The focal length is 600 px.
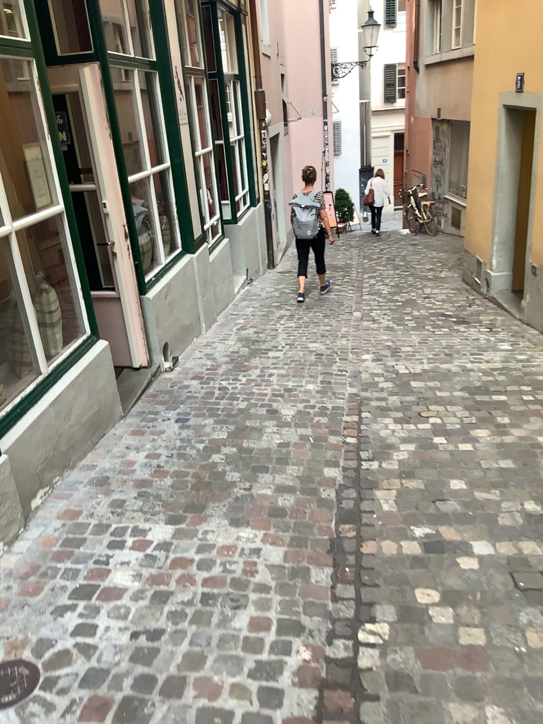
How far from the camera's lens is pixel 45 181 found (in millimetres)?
3041

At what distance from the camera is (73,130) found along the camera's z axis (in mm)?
3492

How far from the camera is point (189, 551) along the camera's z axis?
7.90 ft

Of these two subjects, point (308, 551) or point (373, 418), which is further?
point (373, 418)

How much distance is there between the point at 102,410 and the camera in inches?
138

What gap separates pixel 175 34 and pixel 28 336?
3140 mm

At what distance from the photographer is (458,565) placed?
2.28 meters

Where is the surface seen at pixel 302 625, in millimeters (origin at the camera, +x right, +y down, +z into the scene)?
(108, 909, 2016)

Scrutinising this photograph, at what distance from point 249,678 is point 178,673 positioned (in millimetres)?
214

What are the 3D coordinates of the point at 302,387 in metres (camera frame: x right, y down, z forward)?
(0.22, 0.23, 4.18)

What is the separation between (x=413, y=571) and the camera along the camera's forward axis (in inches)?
89.3

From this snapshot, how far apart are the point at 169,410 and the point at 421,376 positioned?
183 cm

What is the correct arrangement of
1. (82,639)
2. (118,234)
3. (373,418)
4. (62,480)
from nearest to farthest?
(82,639) → (62,480) → (373,418) → (118,234)

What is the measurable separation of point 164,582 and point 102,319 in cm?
259

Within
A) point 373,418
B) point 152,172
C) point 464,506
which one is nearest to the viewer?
point 464,506

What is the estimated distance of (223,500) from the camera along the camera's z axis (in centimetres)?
279

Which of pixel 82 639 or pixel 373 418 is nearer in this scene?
pixel 82 639

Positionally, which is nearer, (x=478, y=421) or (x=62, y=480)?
(x=62, y=480)

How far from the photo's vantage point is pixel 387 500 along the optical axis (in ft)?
9.05

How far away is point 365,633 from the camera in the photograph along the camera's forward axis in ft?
6.47

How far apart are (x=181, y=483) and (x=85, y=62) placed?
255 cm

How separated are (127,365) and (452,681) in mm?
3251

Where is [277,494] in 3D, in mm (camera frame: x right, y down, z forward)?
(32, 665, 2836)
